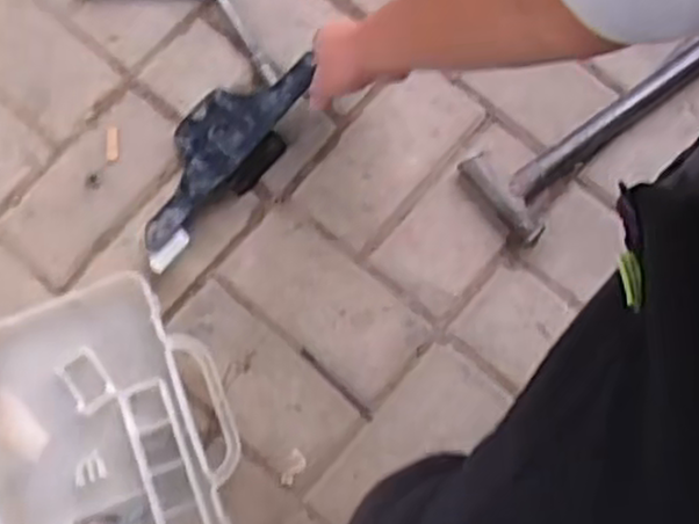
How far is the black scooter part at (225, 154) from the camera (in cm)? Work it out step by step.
Edges: (311, 51), (147, 258)
Real span ≈ 25.2 cm
Span in the image = √((311 − 147)² + (258 − 51)²) = 264 px
Focal length ≈ 860 px
Distance = focal length × real span / span in the image = 860 × 25.2 / 264 = 82.1 cm
